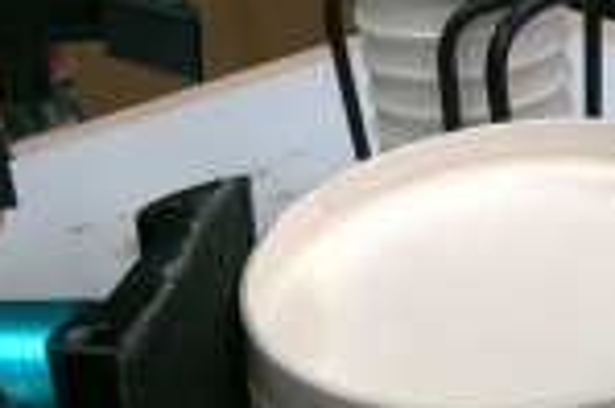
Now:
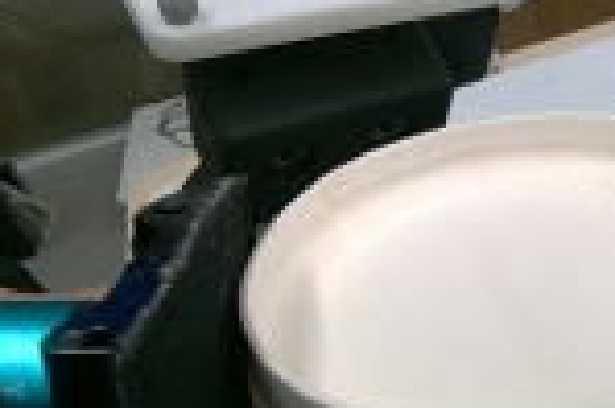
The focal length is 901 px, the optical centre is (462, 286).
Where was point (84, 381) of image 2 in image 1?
on the gripper
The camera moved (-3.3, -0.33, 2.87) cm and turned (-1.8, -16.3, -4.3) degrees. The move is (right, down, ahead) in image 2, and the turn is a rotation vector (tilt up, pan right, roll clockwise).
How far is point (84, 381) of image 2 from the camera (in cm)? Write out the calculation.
In image 1: it moves with the camera, so can't triangulate
Depth ≈ 7.1 cm
